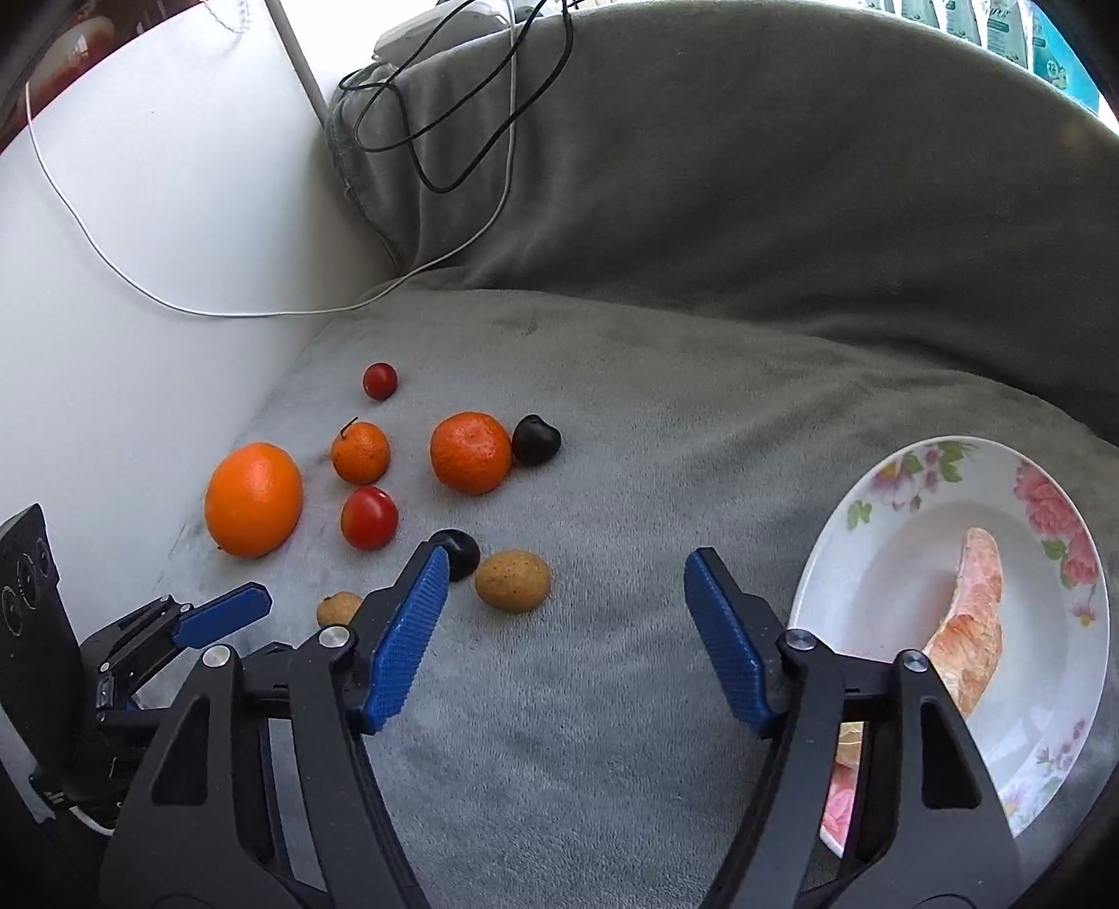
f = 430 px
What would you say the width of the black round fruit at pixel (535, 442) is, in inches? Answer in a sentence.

To grasp the black round fruit at pixel (535, 442), the gripper must open about 0.9 inches.

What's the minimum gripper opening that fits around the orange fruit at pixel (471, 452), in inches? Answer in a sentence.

In reality, the orange fruit at pixel (471, 452) is 1.6 inches wide.

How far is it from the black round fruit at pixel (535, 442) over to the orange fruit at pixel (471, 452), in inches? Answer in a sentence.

The straight-line distance between the black round fruit at pixel (535, 442) and the orange fruit at pixel (471, 452) is 1.2 inches.

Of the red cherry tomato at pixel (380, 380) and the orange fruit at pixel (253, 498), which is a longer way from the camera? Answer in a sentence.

Of the red cherry tomato at pixel (380, 380) and the orange fruit at pixel (253, 498), the one sitting further away is the red cherry tomato.

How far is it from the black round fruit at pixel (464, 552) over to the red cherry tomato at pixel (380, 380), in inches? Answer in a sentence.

The distance separating the black round fruit at pixel (464, 552) and the red cherry tomato at pixel (380, 380) is roughly 5.9 inches.

